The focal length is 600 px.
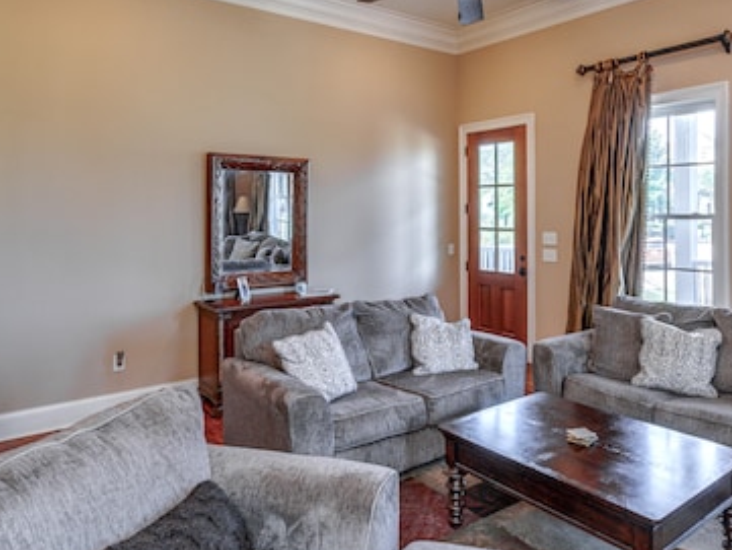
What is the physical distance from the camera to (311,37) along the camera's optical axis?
5109mm

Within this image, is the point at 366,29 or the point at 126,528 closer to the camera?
the point at 126,528

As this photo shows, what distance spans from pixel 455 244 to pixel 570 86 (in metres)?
2.00

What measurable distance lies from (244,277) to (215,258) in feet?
0.89

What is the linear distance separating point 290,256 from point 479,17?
102 inches

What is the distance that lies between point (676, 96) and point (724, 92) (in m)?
0.35

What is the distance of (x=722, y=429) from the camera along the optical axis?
2.83m

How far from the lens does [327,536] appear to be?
1.83 metres

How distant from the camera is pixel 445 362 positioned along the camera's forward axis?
372 centimetres

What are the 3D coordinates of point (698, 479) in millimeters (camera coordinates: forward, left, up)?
(2178, -1224, -745)

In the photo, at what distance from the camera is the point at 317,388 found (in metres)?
3.18

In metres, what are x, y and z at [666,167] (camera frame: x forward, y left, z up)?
(4.36, -2.30, 0.83)

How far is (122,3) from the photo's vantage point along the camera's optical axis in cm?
427

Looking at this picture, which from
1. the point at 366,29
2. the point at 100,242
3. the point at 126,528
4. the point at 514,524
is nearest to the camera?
the point at 126,528

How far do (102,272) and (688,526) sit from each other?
3.83 meters

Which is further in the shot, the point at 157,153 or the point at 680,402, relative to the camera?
the point at 157,153

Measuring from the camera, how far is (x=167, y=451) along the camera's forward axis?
6.05 feet

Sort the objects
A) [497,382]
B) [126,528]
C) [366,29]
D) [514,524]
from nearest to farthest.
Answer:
[126,528]
[514,524]
[497,382]
[366,29]

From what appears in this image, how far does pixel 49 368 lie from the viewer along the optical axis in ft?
14.0

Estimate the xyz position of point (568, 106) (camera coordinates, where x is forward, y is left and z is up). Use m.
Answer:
(4.94, -1.75, 1.45)

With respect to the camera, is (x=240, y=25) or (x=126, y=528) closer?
(x=126, y=528)

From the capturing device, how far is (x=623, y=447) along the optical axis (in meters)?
2.49

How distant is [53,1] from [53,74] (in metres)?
0.48
